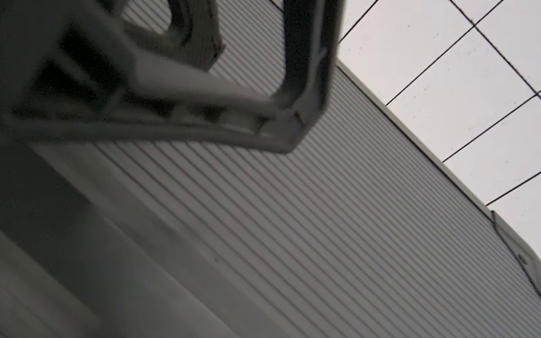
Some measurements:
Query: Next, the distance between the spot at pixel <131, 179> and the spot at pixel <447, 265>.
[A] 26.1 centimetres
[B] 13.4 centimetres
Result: B
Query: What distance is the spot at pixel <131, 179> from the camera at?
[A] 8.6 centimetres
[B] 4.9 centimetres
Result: A
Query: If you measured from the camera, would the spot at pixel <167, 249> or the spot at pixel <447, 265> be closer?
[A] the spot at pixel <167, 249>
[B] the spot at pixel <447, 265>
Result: A
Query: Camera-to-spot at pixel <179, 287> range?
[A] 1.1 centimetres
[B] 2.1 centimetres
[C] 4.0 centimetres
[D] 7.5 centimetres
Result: D
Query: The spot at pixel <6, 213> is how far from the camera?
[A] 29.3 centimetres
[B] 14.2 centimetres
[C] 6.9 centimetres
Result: C
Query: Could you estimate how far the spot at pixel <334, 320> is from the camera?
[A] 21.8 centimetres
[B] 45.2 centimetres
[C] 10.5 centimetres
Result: C
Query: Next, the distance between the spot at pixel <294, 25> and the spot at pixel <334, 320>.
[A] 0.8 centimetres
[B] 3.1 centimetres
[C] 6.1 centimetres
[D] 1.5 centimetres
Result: C
